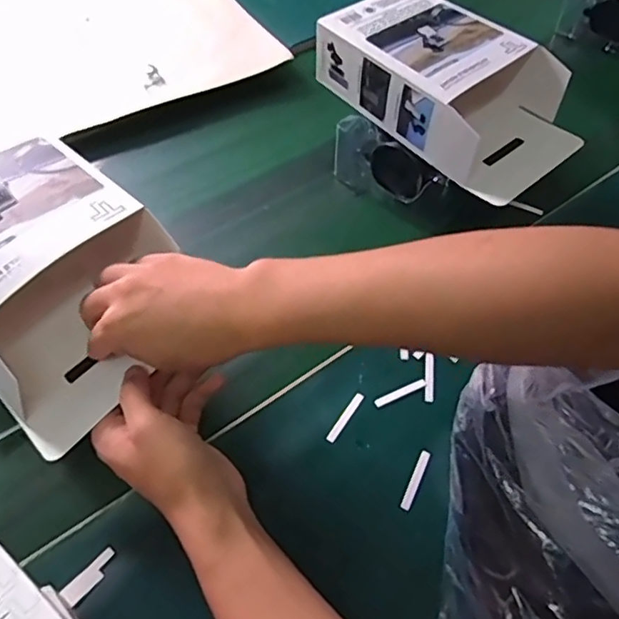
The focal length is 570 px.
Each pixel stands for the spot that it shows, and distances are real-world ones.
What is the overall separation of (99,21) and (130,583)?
698mm

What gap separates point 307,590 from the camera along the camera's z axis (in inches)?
14.06

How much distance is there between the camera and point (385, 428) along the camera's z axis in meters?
0.46

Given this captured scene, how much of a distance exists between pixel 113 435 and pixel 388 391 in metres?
0.21

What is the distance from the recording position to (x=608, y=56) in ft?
2.45

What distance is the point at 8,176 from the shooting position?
1.390 ft

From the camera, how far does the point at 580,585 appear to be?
319 mm

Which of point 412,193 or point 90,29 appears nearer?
point 412,193

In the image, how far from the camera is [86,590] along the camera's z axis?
0.40 m

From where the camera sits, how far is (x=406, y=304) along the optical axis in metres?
0.33

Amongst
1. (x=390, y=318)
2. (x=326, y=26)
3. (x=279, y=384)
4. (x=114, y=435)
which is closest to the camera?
(x=390, y=318)

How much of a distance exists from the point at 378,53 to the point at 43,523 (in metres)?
0.47

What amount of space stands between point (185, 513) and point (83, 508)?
0.11m

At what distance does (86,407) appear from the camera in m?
0.41

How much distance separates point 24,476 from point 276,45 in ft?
1.78

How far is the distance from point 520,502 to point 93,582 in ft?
0.91

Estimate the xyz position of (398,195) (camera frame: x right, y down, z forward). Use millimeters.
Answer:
(94, -120, 582)

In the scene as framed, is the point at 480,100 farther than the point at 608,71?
No

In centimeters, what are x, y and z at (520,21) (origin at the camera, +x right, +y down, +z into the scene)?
(31.1, -42.4, 79.5)

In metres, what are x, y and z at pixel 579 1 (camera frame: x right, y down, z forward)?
(0.386, -0.441, 0.766)

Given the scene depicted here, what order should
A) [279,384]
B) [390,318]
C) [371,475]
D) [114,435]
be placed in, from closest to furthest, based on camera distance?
[390,318] < [114,435] < [371,475] < [279,384]

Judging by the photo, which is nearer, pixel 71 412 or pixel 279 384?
pixel 71 412

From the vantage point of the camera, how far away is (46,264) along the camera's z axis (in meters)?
0.39
